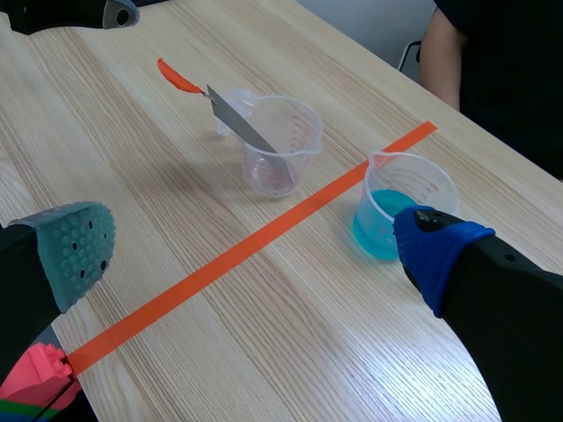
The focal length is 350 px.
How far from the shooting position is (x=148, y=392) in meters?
0.287

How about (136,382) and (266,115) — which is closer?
(136,382)

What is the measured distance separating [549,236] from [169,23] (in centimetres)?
66.3

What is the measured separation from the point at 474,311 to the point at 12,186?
1.527 feet

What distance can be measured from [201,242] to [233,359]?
12.5cm

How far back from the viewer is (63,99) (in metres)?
0.464

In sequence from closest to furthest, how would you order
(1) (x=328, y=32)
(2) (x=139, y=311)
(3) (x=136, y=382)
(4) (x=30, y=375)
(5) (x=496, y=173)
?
1. (4) (x=30, y=375)
2. (3) (x=136, y=382)
3. (2) (x=139, y=311)
4. (5) (x=496, y=173)
5. (1) (x=328, y=32)

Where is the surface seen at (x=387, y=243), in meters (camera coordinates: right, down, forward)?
(0.100, 0.034, 0.344)

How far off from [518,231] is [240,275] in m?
0.347

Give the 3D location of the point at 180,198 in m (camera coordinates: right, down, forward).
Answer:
(-0.122, -0.013, 0.398)

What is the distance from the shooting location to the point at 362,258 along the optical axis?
381 mm

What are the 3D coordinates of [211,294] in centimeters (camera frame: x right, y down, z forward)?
(-7.4, 8.4, 34.0)

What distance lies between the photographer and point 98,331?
30.9 centimetres

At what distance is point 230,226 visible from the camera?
1.262ft

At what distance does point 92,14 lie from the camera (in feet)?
0.819

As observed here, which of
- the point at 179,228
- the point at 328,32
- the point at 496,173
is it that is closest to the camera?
the point at 179,228

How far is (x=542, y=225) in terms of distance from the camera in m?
0.434

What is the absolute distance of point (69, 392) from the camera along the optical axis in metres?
0.277

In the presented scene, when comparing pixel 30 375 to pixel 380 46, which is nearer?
pixel 30 375

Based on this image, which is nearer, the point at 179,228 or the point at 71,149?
the point at 179,228

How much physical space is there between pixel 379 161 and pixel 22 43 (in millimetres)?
564

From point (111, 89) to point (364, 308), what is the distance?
0.448 meters

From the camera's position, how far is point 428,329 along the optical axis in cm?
34.4
